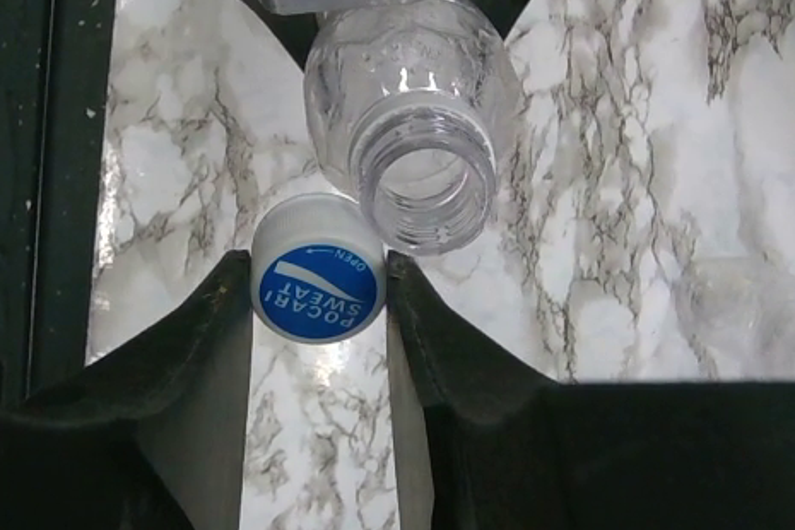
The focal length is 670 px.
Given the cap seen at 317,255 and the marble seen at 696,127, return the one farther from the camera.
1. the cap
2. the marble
2.
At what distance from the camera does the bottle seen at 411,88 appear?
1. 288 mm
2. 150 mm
2.
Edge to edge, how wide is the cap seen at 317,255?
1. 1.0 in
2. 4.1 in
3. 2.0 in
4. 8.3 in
1.
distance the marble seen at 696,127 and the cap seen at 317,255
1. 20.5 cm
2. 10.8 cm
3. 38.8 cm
3.
